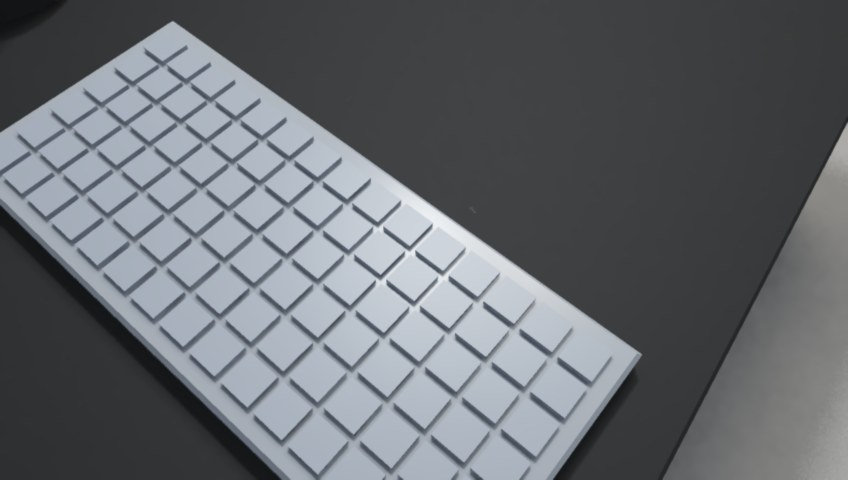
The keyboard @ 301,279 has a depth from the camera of 284mm.
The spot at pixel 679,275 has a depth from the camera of 308mm.
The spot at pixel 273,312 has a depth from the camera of 276mm.
